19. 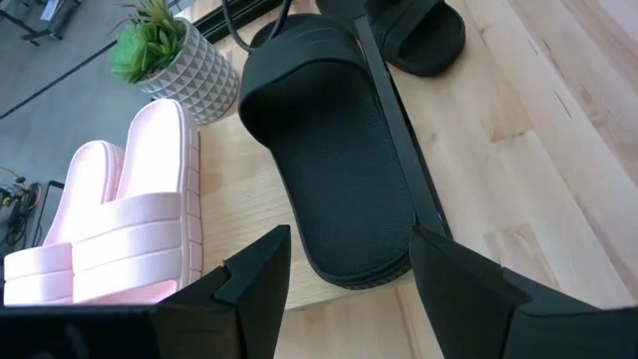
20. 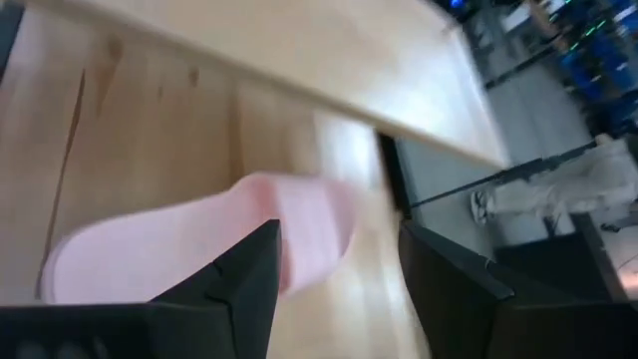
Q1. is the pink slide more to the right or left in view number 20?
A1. Left.

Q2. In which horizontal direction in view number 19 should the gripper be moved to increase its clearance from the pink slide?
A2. Right.

